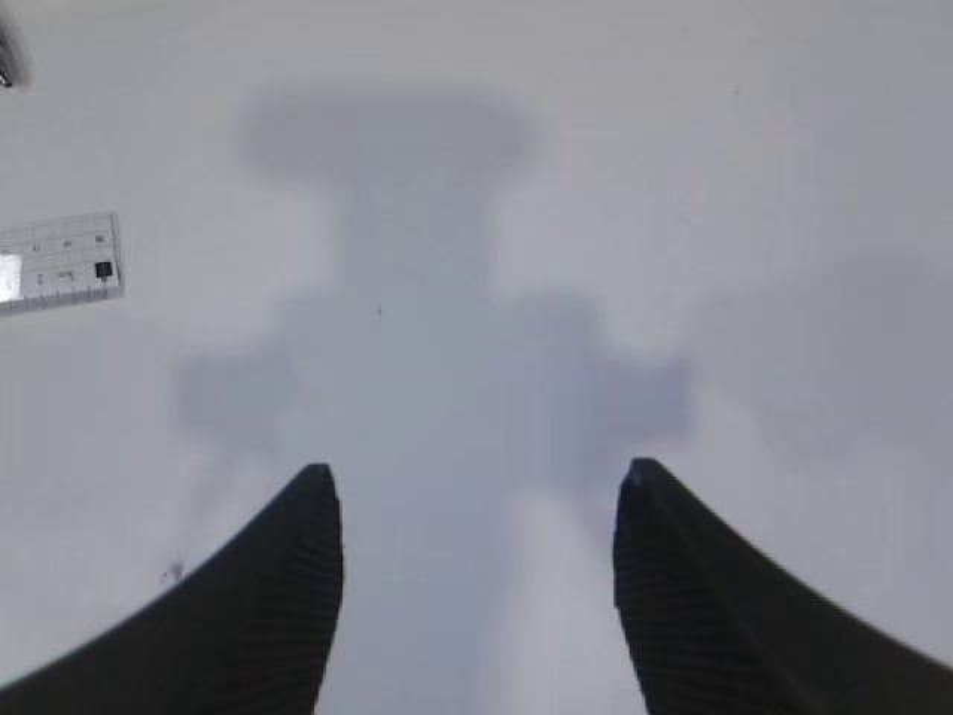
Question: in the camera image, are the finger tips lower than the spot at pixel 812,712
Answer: no

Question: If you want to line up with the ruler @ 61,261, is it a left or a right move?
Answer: left

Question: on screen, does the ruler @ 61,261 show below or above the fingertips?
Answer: above

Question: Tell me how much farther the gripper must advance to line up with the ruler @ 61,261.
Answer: 13.7 centimetres

